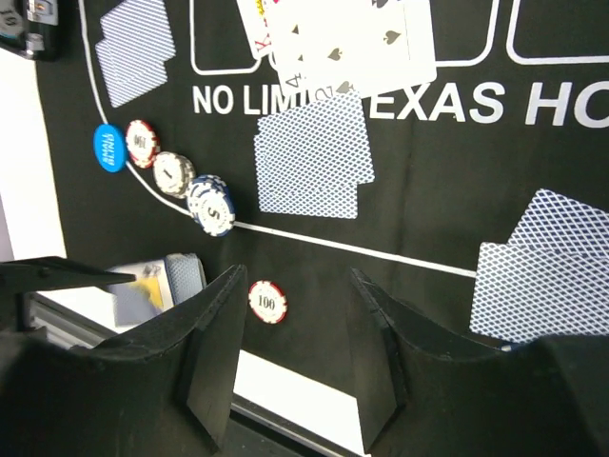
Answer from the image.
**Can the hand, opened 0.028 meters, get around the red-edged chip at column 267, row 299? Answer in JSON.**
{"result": false}

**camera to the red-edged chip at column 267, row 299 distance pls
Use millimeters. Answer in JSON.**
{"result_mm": 331}

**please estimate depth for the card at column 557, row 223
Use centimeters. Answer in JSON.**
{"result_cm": 20.8}

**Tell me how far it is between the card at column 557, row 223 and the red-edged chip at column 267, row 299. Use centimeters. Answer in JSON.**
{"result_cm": 22.3}

